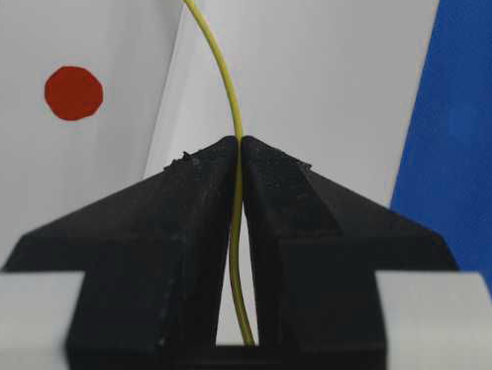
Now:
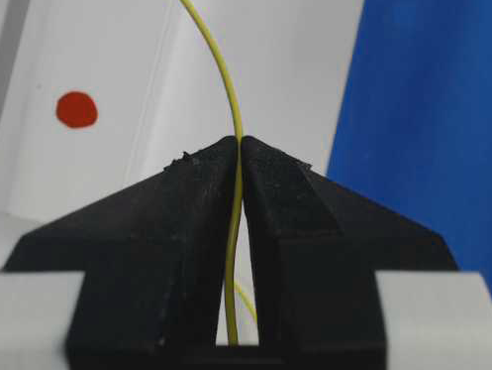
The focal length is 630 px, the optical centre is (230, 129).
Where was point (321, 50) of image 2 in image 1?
[361, 165]
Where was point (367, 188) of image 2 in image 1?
hidden
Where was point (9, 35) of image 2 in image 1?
out of view
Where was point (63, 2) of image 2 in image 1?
[11, 141]
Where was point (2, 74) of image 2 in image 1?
out of view
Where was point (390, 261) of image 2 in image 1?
on the gripper
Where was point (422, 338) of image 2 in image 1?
on the gripper
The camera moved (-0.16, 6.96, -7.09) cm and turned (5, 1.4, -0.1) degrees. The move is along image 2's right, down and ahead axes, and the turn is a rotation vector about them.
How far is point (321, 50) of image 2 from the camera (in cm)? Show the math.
Match in image 1: (361, 165)
Lens distortion: small
With the camera's turn undone = (361, 165) rotated by (-5, -1.4, 0.1) degrees = (346, 220)
Parallax in y = 220 − 50 = 170 px
Pixels from centre = 220 − 129 = 91 px
Depth = (focal length × move down − pixels from centre × move ahead) / parallax = (630 × 6.96 − 91 × (-7.09)) / 170 = (4384.8 − (-645.19)) / 170 = 5029.99 / 170 = 29.6 cm
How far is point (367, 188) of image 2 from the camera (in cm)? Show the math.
Match in image 1: hidden, so can't triangulate
Depth by eye ≈ 29.8 cm
